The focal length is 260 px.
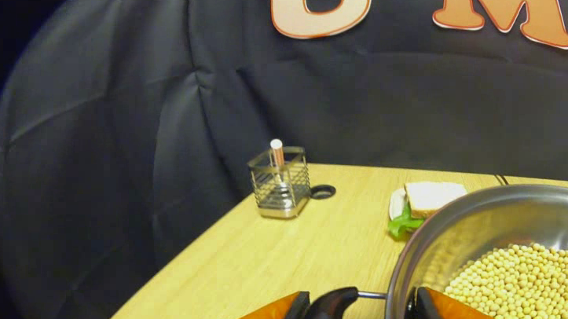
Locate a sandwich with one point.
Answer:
(430, 197)

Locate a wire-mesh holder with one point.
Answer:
(280, 181)

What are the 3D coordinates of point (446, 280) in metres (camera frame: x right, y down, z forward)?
(0.117, 0.104, 0.138)

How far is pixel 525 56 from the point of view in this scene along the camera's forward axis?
29.5cm

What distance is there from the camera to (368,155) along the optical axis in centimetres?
57.8

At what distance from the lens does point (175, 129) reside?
76.6 centimetres

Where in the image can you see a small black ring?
[324, 192]

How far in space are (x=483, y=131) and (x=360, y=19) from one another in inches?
15.17

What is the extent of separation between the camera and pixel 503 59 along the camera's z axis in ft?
1.077

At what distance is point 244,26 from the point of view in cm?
59.6

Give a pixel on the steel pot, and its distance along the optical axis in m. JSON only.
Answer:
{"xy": [544, 214], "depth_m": 0.128}

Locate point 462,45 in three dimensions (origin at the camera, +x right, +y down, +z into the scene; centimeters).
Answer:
(33.1, -28.0, 36.5)

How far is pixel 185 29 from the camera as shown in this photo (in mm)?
710

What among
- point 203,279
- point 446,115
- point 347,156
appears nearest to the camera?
point 203,279

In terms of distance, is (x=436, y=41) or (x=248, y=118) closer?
(x=436, y=41)

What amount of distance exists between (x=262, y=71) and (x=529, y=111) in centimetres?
64.5

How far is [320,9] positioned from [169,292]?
2.195ft

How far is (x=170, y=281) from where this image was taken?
1.031 feet

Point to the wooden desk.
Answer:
[292,245]

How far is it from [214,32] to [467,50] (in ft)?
2.194

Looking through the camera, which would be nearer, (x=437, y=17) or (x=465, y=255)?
(x=465, y=255)

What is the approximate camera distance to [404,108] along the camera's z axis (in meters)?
0.485
